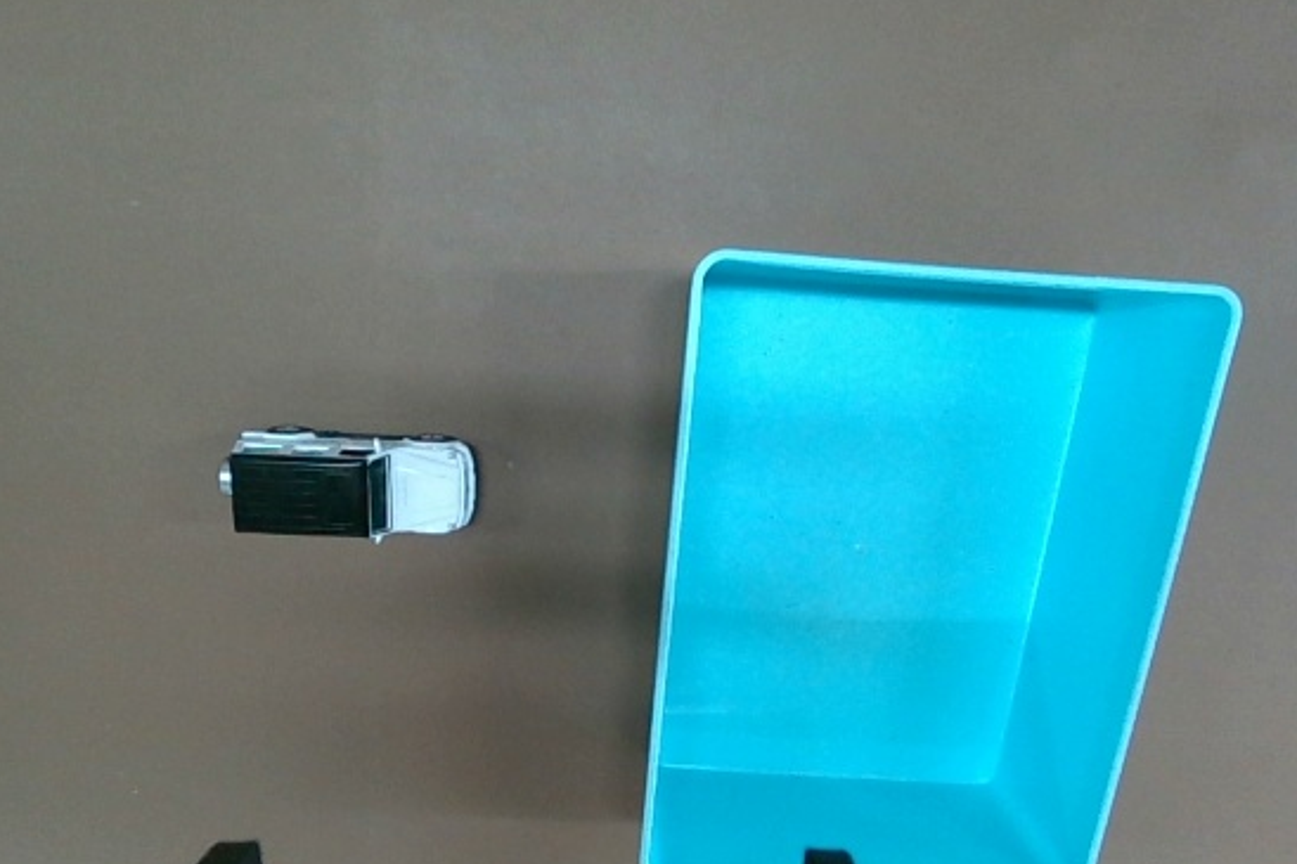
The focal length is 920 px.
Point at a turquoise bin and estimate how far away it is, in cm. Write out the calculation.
Location: (940, 462)
Opposite edges: (669, 559), (1162, 604)
Span in pixels = sqrt((1162 - 669)**2 + (604 - 559)**2) = 495 px
True span ~ 25.0 cm
Depth = focal length * true span / span in pixels = 920 * 25.0 / 495 = 46.5 cm
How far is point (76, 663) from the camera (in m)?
0.549
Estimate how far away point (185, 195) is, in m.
0.473
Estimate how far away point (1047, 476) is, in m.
0.518
